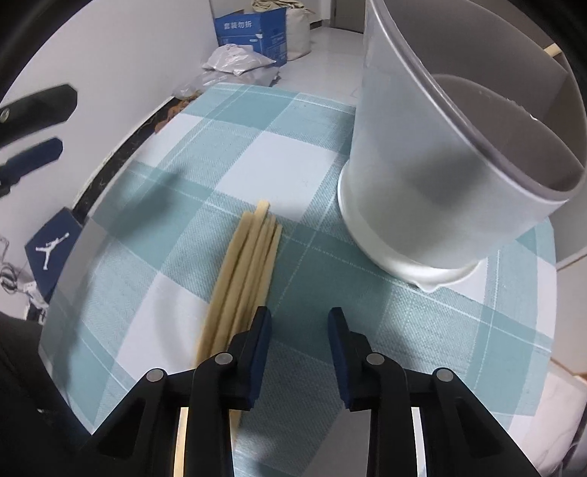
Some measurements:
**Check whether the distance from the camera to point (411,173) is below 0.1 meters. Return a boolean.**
True

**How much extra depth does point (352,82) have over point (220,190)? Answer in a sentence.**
It's 0.808 meters deeper.

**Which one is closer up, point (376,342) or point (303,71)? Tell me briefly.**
Closer: point (376,342)

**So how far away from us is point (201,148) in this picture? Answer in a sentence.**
It's about 0.186 meters away.

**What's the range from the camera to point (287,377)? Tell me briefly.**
Roughly 0.109 meters.

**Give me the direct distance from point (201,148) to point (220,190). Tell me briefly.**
About 0.058 meters apart.

